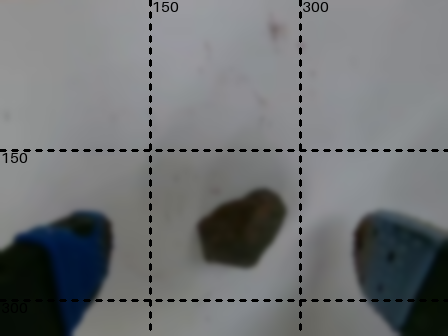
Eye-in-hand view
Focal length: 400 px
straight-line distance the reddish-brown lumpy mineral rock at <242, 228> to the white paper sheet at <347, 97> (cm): 5
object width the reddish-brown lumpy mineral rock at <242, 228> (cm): 3
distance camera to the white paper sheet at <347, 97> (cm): 12
